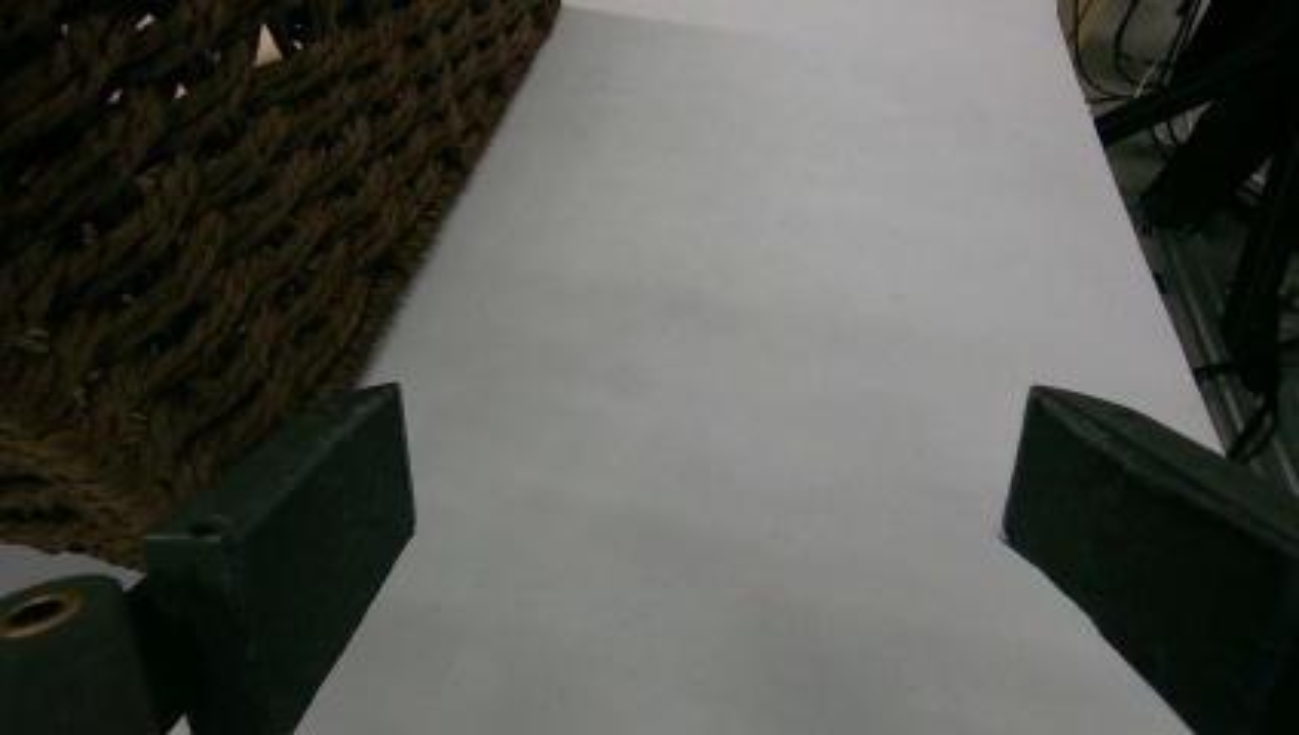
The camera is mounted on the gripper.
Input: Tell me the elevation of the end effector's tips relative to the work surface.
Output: 1.8 inches
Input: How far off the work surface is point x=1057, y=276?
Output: 0.0 inches
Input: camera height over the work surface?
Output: 5.4 inches
